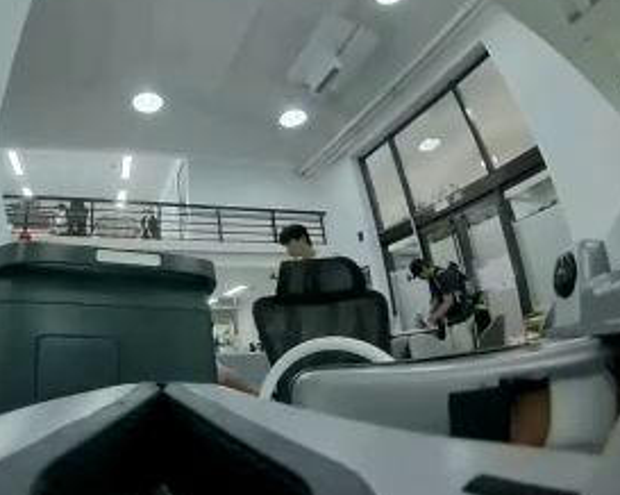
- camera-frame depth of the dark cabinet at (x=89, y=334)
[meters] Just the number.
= 0.505
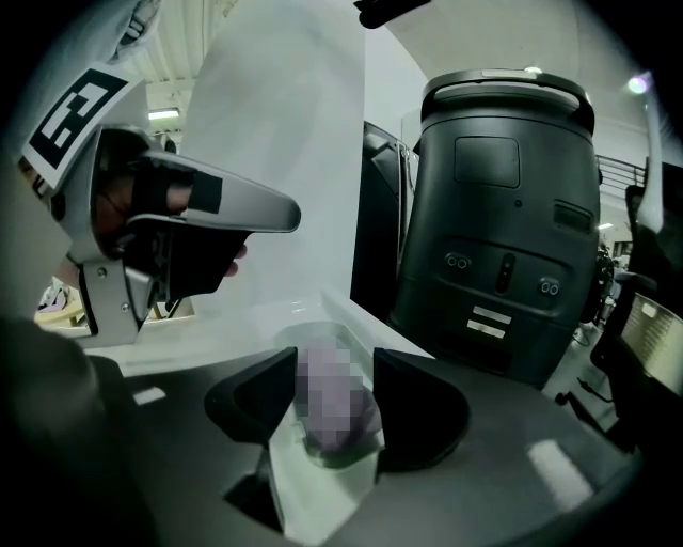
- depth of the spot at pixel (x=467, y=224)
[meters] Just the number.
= 0.309
